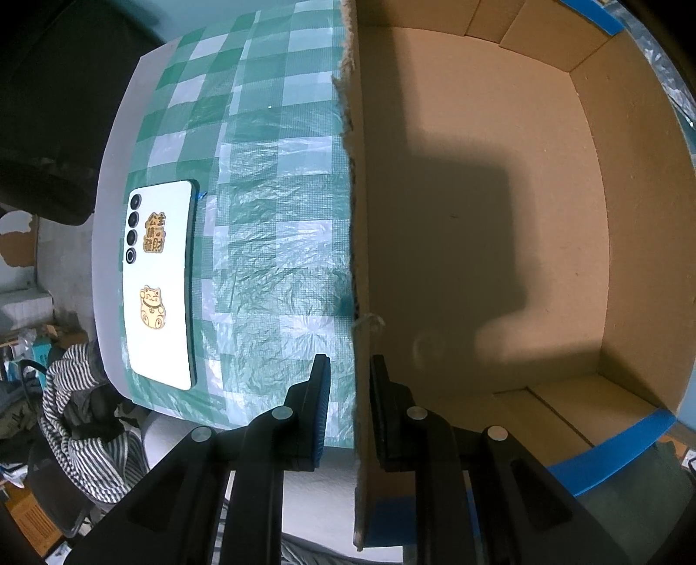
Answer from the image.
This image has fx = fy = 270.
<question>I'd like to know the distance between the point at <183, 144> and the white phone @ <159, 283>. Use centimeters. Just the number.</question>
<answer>11.2</answer>
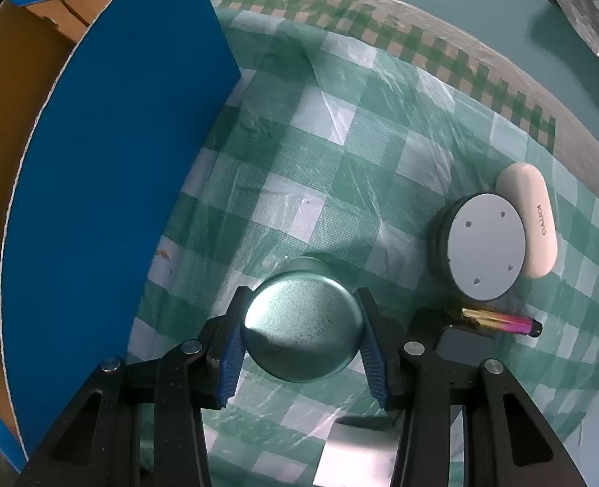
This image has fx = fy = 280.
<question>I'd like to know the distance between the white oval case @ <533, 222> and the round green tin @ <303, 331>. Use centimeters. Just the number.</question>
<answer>14.7</answer>
